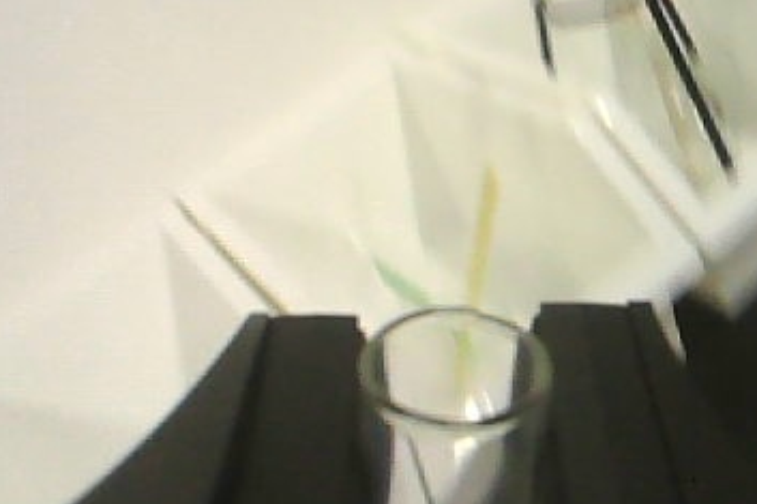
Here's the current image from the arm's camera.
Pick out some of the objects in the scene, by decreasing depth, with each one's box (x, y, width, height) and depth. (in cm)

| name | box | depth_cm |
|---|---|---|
| white storage bin | [182, 45, 517, 283] | 61.5 |
| yellow stick | [465, 165, 35, 144] | 54.9 |

